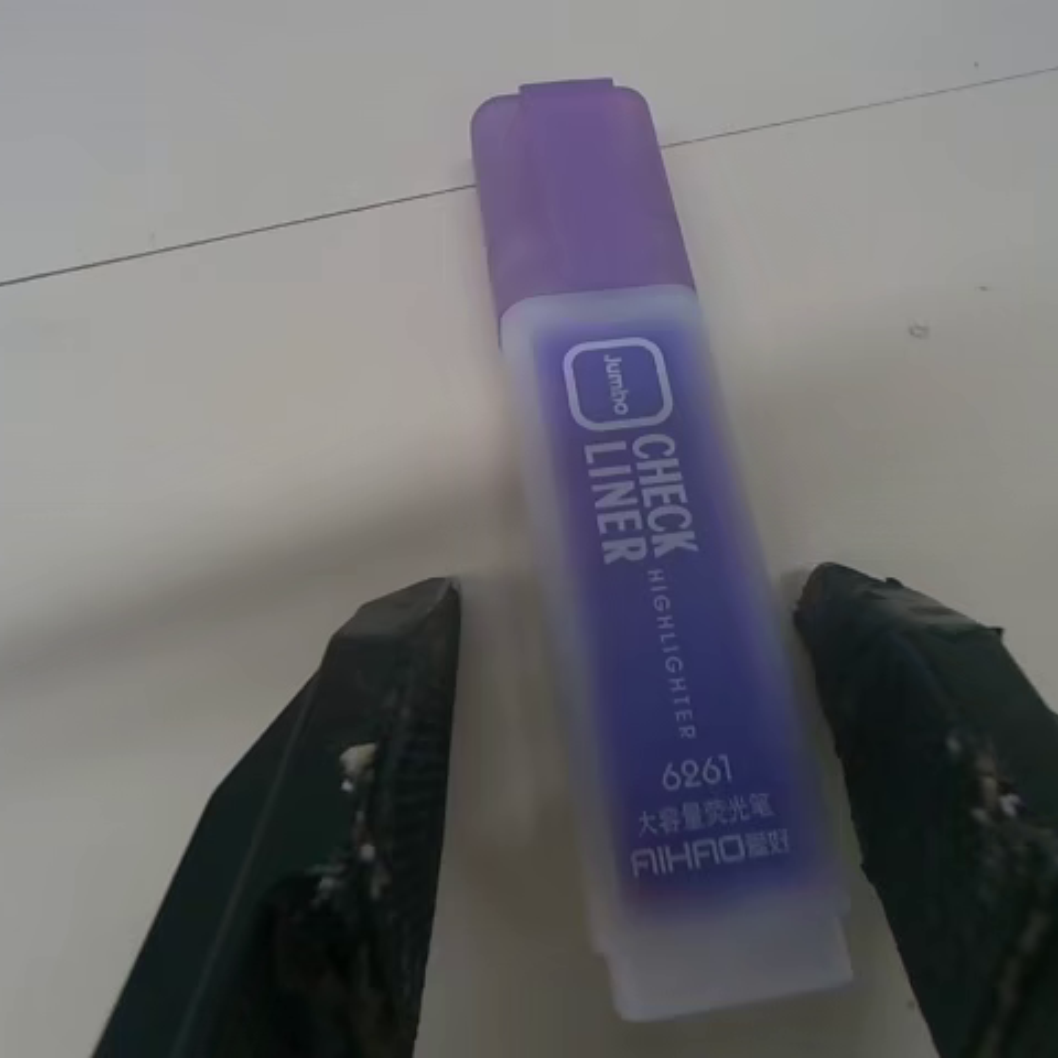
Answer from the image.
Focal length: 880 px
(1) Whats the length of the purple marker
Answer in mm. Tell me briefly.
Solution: It comes to about 110mm.
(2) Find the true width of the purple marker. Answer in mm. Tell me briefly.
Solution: I'd put it at 23mm.
